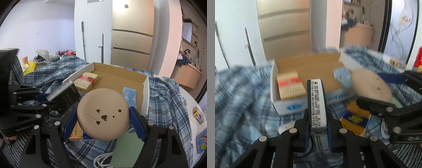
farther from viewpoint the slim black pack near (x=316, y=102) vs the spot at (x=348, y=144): The slim black pack near (x=316, y=102)
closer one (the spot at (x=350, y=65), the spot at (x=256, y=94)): The spot at (x=256, y=94)
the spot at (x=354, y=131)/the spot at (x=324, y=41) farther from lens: The spot at (x=324, y=41)
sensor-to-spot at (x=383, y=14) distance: 125.2 cm
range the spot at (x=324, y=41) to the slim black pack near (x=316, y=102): 132.2 cm
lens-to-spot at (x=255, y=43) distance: 115.8 cm
